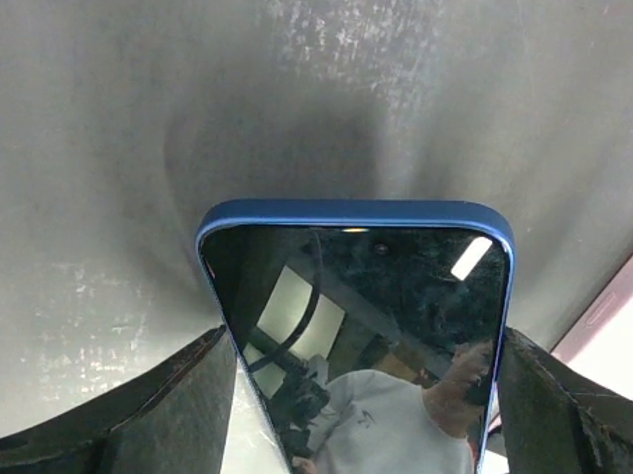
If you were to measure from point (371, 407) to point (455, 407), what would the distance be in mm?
25

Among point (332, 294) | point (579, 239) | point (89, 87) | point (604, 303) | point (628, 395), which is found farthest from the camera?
point (628, 395)

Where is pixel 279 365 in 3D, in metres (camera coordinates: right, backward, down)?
(-0.010, -0.152, 0.036)

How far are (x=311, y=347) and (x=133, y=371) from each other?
0.051 metres

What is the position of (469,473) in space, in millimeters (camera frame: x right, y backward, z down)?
(52, -178, 81)

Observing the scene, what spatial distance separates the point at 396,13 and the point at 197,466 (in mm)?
106

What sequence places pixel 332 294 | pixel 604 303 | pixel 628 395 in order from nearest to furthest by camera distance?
pixel 332 294
pixel 604 303
pixel 628 395

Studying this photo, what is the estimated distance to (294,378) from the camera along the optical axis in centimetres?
15.6

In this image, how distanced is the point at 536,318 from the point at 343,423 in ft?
0.309

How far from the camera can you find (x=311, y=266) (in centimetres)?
12.8

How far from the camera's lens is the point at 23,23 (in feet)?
0.330

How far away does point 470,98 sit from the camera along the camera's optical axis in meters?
0.140

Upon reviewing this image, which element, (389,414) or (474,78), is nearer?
(474,78)

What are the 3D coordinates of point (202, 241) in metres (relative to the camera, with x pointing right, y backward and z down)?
(-0.025, -0.125, 0.001)

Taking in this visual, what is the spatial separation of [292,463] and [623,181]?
5.99 inches

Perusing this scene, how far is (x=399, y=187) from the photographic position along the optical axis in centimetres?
14.9

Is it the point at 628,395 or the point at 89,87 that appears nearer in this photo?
the point at 89,87

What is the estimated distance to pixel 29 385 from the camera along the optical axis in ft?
0.478

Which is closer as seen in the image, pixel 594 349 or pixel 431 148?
pixel 431 148

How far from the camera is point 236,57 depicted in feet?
0.380

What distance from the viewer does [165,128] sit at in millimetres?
119

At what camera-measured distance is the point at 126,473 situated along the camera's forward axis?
3.17 inches

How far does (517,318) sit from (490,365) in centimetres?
7.3
